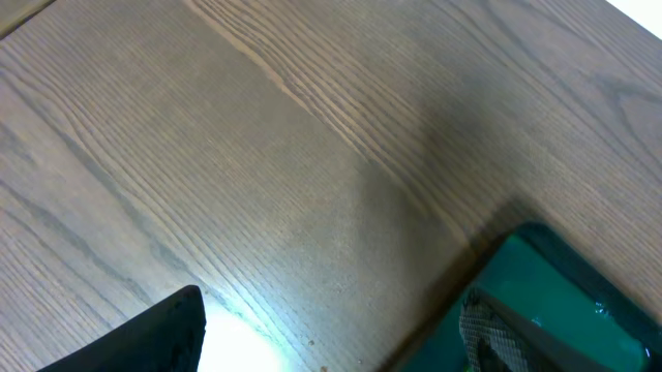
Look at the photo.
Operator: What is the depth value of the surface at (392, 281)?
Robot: 31.3 centimetres
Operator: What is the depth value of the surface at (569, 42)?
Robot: 38.0 centimetres
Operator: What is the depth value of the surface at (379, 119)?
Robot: 34.9 centimetres
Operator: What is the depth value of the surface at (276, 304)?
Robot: 30.5 centimetres
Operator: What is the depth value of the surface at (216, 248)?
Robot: 31.4 centimetres
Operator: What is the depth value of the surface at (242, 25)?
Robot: 36.6 centimetres
